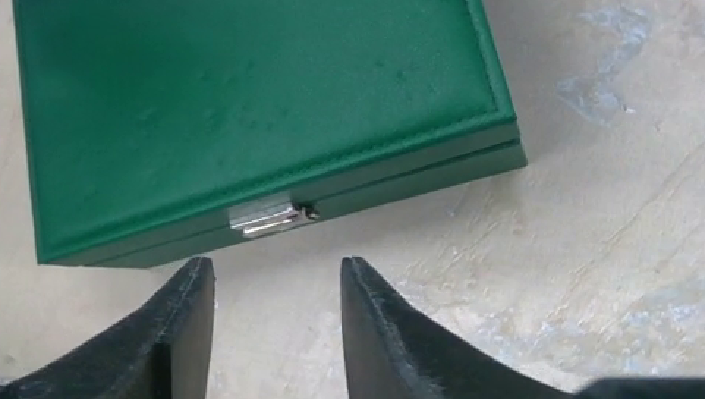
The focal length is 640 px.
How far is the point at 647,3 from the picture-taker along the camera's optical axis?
31.7 cm

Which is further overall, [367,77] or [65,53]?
[65,53]

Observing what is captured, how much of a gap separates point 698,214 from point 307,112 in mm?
181

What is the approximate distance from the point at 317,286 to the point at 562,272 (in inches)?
4.87

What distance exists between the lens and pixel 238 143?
268mm

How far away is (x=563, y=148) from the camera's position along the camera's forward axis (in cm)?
32.0

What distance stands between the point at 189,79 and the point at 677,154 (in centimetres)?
22.4

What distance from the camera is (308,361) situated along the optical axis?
34.4 cm

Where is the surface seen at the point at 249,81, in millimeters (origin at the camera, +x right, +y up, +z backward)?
(-45, 51, -271)

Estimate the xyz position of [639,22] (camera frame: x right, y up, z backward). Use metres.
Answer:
(0.135, 0.084, -0.317)

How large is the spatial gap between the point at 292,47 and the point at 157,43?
0.069 meters

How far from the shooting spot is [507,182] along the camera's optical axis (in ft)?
1.067

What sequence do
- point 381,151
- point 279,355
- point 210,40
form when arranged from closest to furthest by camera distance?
point 381,151, point 210,40, point 279,355

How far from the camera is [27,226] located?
1.358 ft

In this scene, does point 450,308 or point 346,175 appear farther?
point 450,308

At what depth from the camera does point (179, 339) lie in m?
0.092

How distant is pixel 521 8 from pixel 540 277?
0.446 feet

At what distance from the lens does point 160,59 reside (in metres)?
0.287

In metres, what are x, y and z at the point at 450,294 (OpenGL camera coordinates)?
(0.048, -0.047, -0.327)

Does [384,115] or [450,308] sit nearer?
[384,115]

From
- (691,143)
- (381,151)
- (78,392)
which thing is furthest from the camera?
(691,143)

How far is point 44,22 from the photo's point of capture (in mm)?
314

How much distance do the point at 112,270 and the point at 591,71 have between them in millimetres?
295
